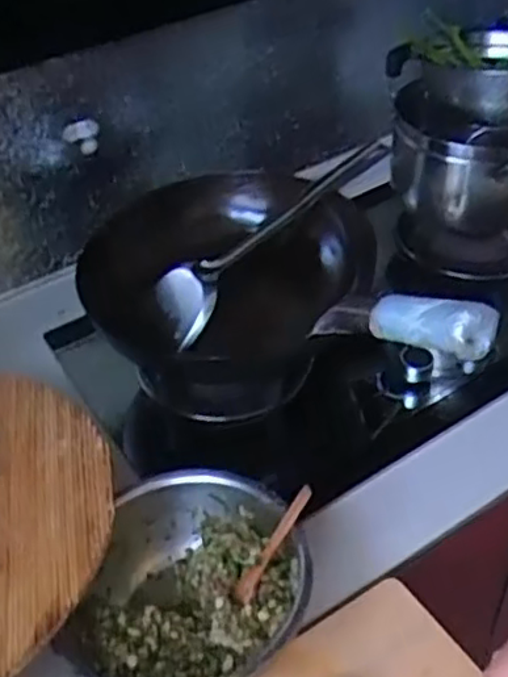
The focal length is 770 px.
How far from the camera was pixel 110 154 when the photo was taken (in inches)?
38.17

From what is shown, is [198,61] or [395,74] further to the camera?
[395,74]

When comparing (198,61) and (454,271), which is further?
(454,271)

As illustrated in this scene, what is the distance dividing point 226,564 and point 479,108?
589mm

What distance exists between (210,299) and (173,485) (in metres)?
0.242

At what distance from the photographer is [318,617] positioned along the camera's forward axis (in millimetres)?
678

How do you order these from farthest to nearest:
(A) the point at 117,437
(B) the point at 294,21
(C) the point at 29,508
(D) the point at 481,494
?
(A) the point at 117,437, (B) the point at 294,21, (D) the point at 481,494, (C) the point at 29,508

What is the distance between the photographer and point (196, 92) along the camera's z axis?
0.954m

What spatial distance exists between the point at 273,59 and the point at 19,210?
375mm

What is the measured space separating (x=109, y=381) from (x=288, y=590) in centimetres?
47.8

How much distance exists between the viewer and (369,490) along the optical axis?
0.771m

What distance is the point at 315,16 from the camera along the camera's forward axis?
0.993m

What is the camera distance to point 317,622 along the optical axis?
0.665 metres

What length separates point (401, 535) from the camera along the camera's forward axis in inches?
28.98

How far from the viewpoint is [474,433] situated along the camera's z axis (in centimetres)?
81.9

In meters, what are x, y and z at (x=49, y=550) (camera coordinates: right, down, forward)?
(-0.170, 0.175, 0.643)

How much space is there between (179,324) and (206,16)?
13.04 inches

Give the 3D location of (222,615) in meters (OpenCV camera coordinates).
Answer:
(-0.026, 0.229, 0.637)

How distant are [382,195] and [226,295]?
0.412m

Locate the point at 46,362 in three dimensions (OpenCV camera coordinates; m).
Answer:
(-0.272, 0.031, 1.021)

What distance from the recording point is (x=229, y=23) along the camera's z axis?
2.842ft

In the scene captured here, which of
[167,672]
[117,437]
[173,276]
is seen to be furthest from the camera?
[117,437]
